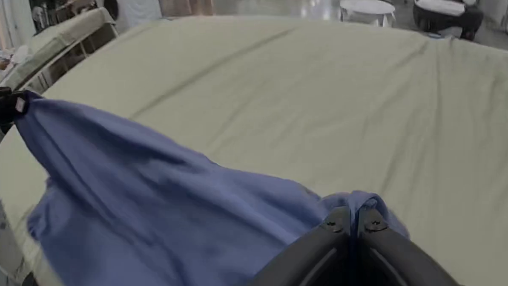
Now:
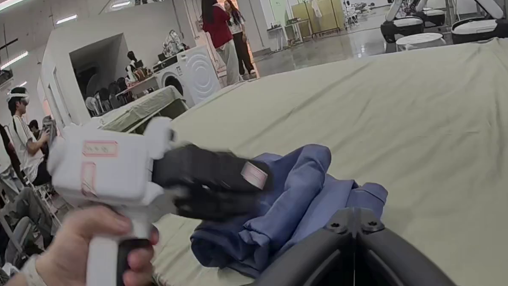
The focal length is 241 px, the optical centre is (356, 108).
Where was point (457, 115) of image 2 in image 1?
[327, 177]
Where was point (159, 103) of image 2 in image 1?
[87, 29]
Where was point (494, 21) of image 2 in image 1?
[463, 5]
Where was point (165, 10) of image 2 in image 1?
out of view
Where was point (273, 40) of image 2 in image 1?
out of view
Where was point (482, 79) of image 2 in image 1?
[398, 109]
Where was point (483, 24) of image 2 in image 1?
[450, 5]
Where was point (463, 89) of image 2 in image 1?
[362, 122]
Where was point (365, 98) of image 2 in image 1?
[242, 97]
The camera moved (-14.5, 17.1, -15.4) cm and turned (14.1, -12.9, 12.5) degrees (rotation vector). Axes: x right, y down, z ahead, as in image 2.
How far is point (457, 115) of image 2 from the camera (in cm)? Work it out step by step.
Match in image 1: (327, 177)
Lens distortion: too large to triangulate
Estimated depth ≈ 47.0 cm
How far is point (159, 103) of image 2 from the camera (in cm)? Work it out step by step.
Match in image 1: (87, 29)
Lens distortion: too large to triangulate
Estimated depth ≈ 167.5 cm
